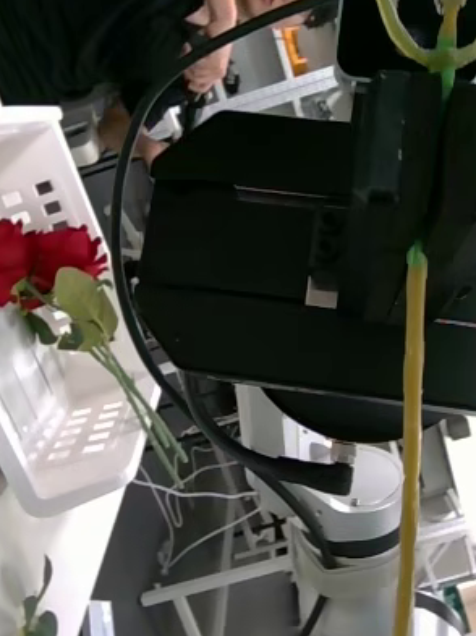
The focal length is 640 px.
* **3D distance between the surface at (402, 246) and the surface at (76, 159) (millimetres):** 1501
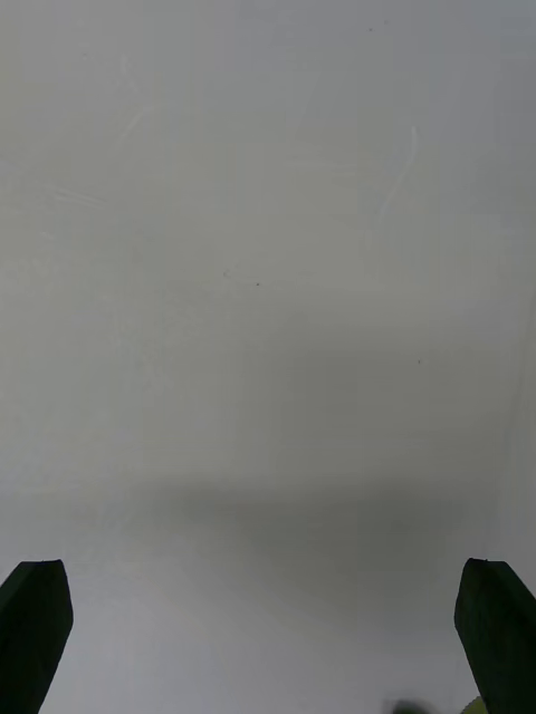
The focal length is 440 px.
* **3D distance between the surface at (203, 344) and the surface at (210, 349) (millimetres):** 3
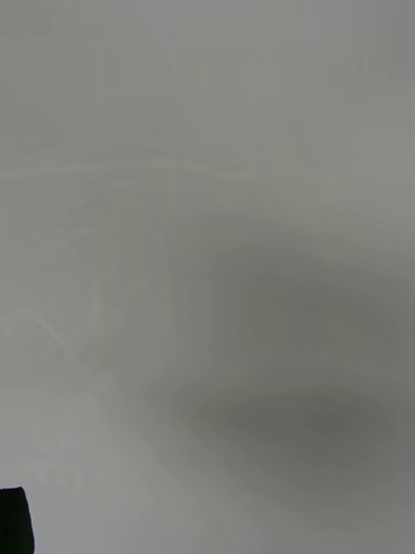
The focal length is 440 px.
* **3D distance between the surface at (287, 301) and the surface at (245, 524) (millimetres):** 158
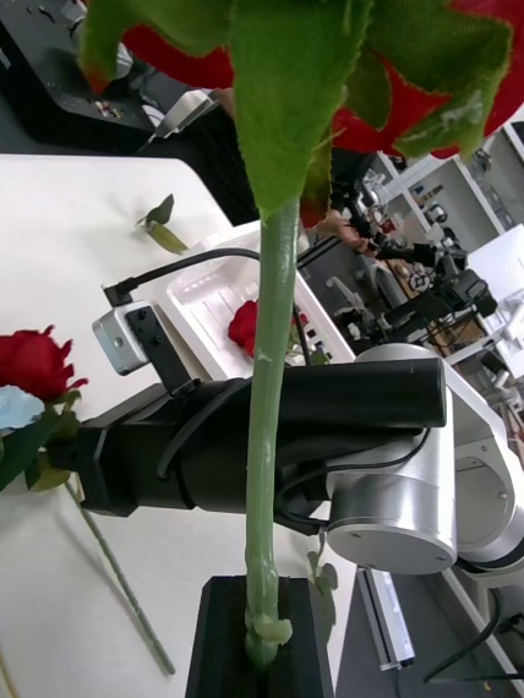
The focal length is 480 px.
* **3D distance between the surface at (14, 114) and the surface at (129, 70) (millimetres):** 581
